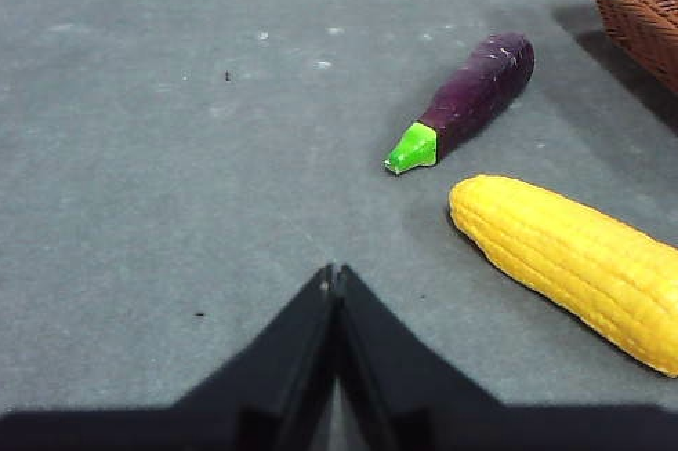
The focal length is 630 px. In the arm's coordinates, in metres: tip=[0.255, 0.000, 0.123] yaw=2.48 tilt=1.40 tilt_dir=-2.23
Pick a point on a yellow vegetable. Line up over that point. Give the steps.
Yellow vegetable: pixel (653, 299)
Spot straight below the gripper: below the image
Gap right in the image: about 0.116 m
Gap up in the image: about 0.073 m
Image right, in the arm's axes = (cos(yaw), sin(yaw)) = (cos(2.48), sin(2.48)) = (-0.789, 0.614)
Image up, in the arm's axes = (-sin(yaw), cos(yaw)) = (-0.614, -0.789)
Move = gap right * image right + gap up * image up = 0.116 * (-0.789, 0.614) + 0.073 * (-0.614, -0.789) = (-0.136, 0.014) m
Target = tip + move = (0.255, 0.000) + (-0.136, 0.014) = (0.119, 0.014) m
Length of the move = sqrt((-0.136)^2 + 0.014^2) = 0.137 m
Lined up before the move (within 0.02 m)? 0.137 >= 0.02, so no
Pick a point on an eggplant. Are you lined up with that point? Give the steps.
Eggplant: pixel (495, 75)
Spot straight below the gripper: below the image
Gap right in the image: about 0.102 m
Gap up in the image: about 0.272 m
Image right, in the arm's axes = (cos(yaw), sin(yaw)) = (cos(2.48), sin(2.48)) = (-0.789, 0.614)
Image up, in the arm's axes = (-sin(yaw), cos(yaw)) = (-0.614, -0.789)
Move = gap right * image right + gap up * image up = 0.102 * (-0.789, 0.614) + 0.272 * (-0.614, -0.789) = (-0.247, -0.152) m
Target = tip + move = (0.255, 0.000) + (-0.247, -0.152) = (0.008, -0.152) m
Length of the move = sqrt((-0.247)^2 + (-0.152)^2) = 0.290 m
Lined up (within 0.02 m)? 0.290 >= 0.02, so no
